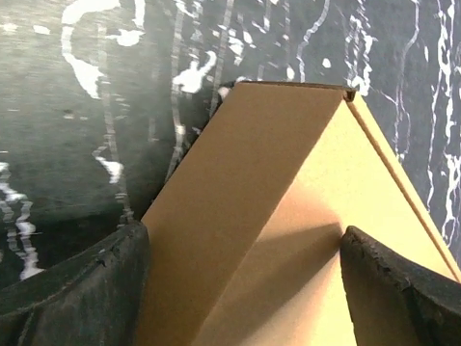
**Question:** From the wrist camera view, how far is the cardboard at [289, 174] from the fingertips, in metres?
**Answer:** 0.032 m in a straight line.

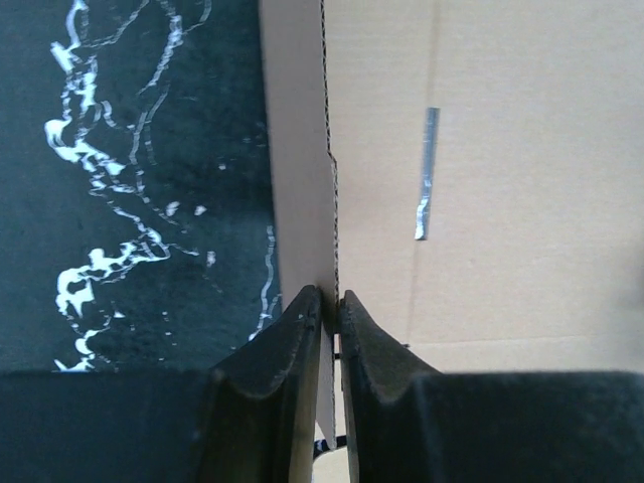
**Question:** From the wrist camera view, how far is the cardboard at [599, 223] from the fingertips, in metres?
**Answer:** 0.140 m in a straight line.

